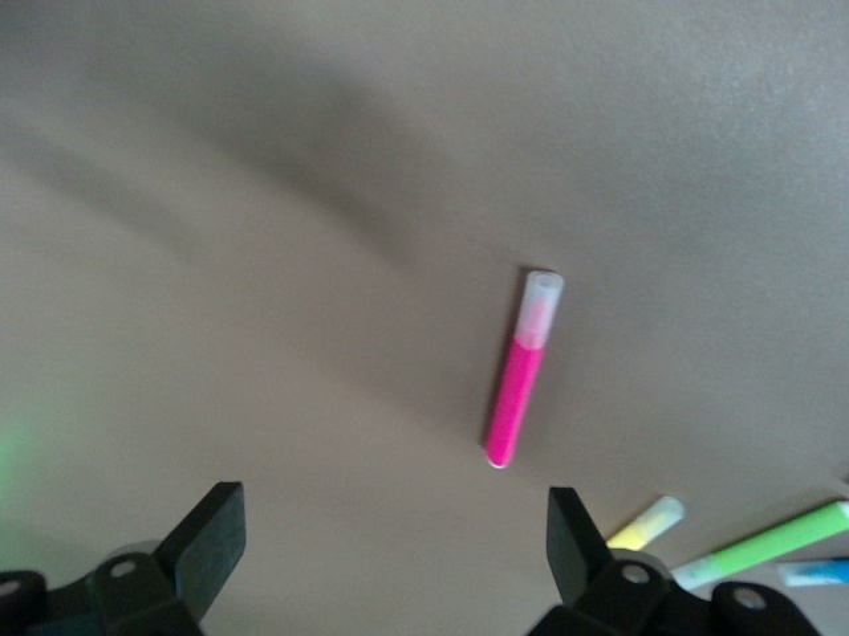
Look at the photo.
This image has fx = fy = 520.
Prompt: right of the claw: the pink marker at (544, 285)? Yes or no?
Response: Yes

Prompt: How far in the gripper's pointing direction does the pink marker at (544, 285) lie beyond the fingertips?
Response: 6.8 cm

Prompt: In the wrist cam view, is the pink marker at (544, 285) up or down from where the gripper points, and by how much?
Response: 7.3 cm up

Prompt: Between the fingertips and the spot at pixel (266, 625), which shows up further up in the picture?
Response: The fingertips

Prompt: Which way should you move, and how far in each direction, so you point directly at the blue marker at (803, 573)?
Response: 27.9 cm to the right and 13.4 cm down

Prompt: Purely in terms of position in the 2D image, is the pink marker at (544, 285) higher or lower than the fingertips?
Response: Higher

